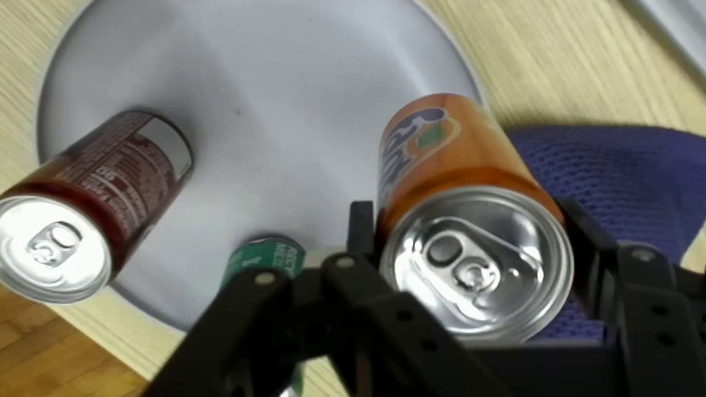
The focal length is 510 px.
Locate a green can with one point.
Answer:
[266, 256]

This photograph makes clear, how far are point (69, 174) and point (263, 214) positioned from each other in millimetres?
127

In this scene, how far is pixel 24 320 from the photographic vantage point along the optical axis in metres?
1.356

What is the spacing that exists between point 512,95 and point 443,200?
179 millimetres

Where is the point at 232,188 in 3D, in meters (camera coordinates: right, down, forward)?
(-0.075, -0.007, 0.320)

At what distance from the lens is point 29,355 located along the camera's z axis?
141.4cm

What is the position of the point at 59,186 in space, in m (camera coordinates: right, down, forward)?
(-0.119, -0.005, 0.212)

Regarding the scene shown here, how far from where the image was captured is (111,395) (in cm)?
148.9

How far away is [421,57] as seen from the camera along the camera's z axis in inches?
10.84

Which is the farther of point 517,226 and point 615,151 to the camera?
point 615,151

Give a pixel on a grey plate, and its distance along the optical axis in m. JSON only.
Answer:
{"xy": [252, 59], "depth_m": 0.282}

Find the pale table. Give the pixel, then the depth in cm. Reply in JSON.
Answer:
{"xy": [539, 38], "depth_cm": 27.7}

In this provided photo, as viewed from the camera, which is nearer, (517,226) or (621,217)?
(517,226)

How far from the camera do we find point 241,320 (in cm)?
10.3

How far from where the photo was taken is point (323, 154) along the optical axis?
0.308m

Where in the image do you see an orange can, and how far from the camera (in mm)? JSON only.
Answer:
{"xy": [456, 154], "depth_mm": 152}

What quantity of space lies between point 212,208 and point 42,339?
4.370ft

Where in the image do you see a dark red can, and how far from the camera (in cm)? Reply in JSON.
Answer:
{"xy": [106, 190], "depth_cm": 22.4}

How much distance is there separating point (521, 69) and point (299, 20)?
0.127 metres

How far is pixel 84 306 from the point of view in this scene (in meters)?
0.370

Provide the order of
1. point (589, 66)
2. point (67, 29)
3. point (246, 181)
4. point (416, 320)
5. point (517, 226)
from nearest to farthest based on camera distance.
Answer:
1. point (416, 320)
2. point (517, 226)
3. point (67, 29)
4. point (589, 66)
5. point (246, 181)

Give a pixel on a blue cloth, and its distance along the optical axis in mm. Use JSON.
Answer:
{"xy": [624, 179], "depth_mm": 271}

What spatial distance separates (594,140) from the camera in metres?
0.283
